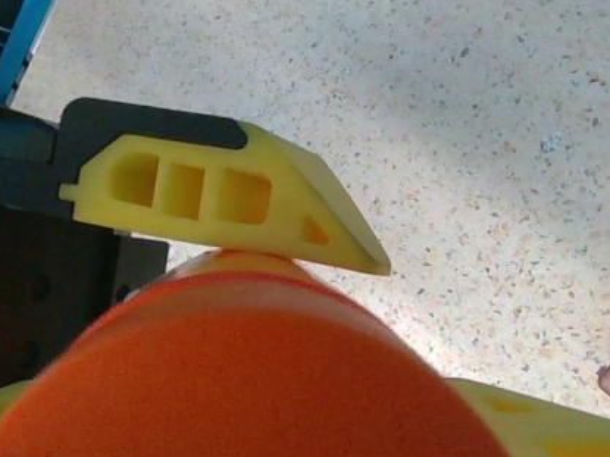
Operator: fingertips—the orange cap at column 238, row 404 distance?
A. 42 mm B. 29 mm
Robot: A
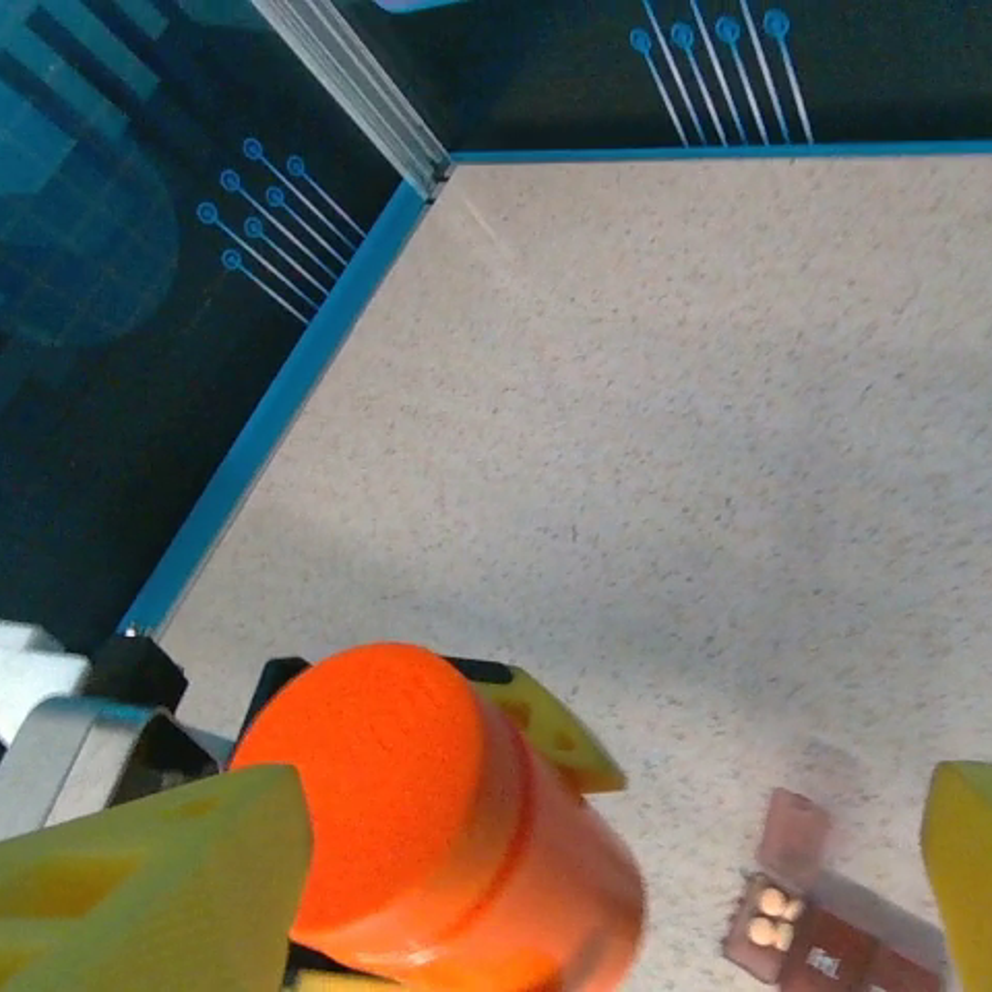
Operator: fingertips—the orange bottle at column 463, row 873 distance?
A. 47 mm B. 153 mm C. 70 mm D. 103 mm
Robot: A
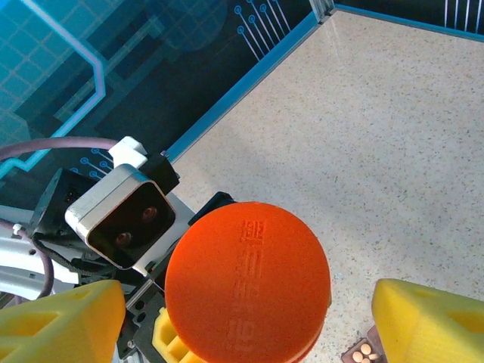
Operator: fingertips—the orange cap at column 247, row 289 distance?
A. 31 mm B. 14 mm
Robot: B
